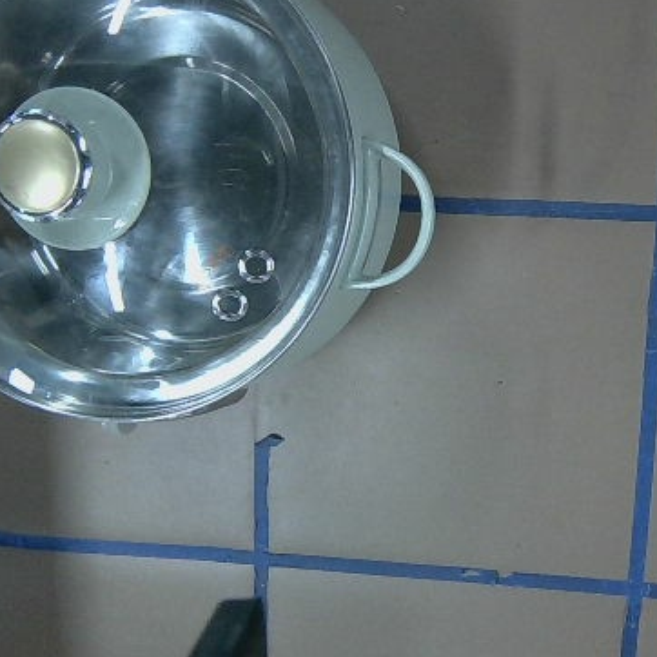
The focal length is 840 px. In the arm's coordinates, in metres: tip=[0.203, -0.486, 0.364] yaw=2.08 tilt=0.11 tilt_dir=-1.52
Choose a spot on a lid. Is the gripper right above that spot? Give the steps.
Lid: at (113, 146)
Going straight down, the gripper lands at: (533, 363)
Offset right in the picture ~ -0.173 m
Offset up in the picture ~ 0.118 m
Picture right, in the arm's axes = (cos(yaw), sin(yaw)) = (cos(2.08), sin(2.08)) = (-0.487, 0.873)
Picture up, in the arm's axes = (-sin(yaw), cos(yaw)) = (-0.873, -0.487)
Move = offset right * picture right + offset up * picture up = -0.173 * (-0.487, 0.873) + 0.118 * (-0.873, -0.487) = (-0.019, -0.208) m
Goal = tip + move = (0.203, -0.486) + (-0.019, -0.208) = (0.184, -0.694) m
Distance to move = sqrt((-0.019)**2 + (-0.208)**2) = 0.209 m
Lined up (within 0.02 m)? 0.209 >= 0.02, so no
